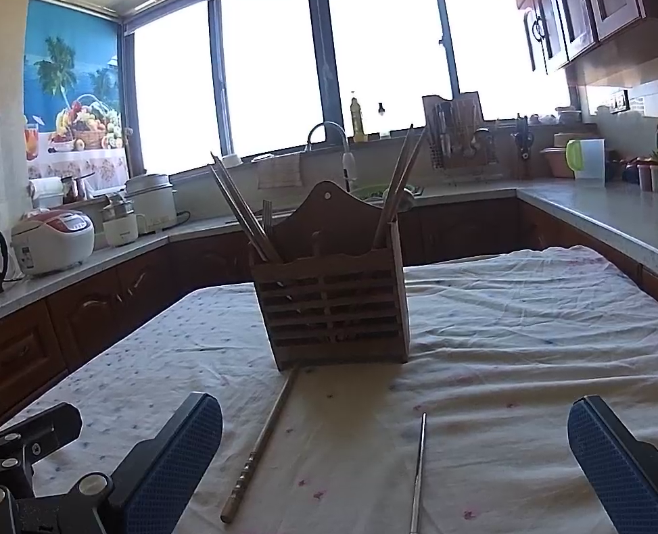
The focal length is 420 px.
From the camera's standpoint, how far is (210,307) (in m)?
0.706

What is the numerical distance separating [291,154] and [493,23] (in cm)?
128.1

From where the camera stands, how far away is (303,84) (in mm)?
2148

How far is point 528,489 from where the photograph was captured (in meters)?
0.199

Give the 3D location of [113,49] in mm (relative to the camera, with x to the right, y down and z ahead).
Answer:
(-1453, -1389, 2176)

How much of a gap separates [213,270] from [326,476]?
4.967 feet

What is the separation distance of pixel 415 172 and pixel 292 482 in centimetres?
176.3

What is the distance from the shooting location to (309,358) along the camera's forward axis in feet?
1.400

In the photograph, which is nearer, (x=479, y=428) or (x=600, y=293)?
(x=479, y=428)

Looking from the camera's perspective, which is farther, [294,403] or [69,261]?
[69,261]

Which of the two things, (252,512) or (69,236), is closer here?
(252,512)

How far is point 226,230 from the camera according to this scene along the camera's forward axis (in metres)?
1.631

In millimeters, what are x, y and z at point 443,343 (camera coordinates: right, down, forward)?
(118, 80, 420)

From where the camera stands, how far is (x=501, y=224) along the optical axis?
1368 millimetres

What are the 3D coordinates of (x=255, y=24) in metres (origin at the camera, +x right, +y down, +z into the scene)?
(-0.479, -1.407, 2.127)

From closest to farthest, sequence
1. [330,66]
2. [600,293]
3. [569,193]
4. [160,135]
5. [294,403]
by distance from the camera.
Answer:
[294,403] → [600,293] → [569,193] → [330,66] → [160,135]

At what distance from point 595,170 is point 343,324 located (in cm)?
116.4

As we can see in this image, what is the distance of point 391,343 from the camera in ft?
1.317

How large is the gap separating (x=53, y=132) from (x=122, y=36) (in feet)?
3.125

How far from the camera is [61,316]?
3.642 ft

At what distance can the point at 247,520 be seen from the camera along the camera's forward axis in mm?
224

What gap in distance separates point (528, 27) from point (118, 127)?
2384 millimetres

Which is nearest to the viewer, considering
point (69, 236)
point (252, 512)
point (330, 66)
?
point (252, 512)
